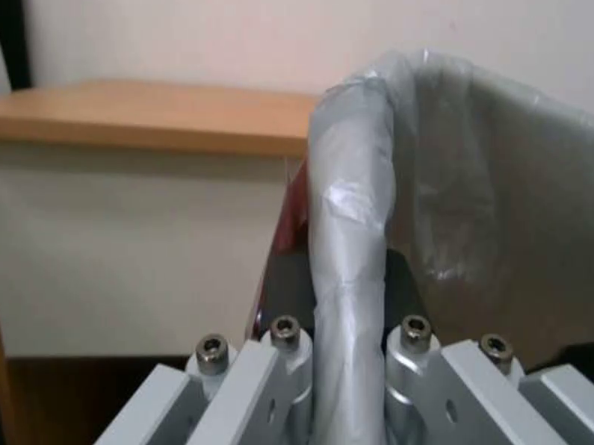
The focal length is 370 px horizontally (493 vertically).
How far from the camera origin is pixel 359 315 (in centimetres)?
9.7

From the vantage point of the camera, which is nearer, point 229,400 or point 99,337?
point 229,400

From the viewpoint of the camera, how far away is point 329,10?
1.977 ft

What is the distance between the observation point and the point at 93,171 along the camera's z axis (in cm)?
28.8

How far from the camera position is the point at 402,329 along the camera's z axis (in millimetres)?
95

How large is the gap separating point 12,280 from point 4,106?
10.8cm

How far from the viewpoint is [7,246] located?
0.299m

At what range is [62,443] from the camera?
1.388 feet

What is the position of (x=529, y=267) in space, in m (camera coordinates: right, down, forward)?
(0.107, 0.016, 0.166)

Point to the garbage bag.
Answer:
(349, 268)

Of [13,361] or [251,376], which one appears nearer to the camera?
[251,376]

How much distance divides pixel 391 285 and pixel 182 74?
57.1 cm

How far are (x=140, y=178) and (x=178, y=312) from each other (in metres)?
0.097

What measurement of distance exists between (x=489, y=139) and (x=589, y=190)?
46 millimetres

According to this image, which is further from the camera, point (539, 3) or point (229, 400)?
point (539, 3)

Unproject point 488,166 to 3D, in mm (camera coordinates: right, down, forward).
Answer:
(73, -16, 140)

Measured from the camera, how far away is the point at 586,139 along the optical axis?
0.130m

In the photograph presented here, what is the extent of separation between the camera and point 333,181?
0.366 ft
